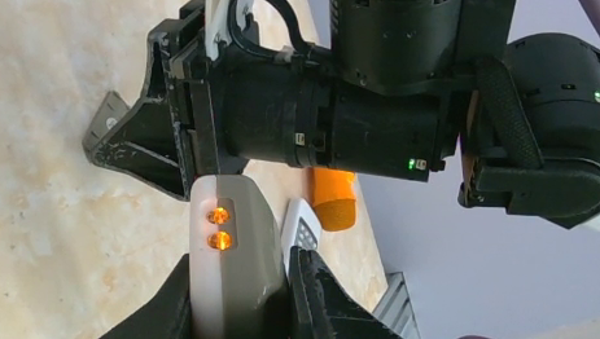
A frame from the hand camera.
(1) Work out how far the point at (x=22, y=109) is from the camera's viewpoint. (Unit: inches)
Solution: 12.5
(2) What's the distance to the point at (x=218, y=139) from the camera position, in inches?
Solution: 11.1
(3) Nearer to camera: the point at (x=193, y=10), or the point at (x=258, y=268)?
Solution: point at (x=258, y=268)
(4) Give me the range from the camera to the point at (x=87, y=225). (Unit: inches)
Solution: 13.5
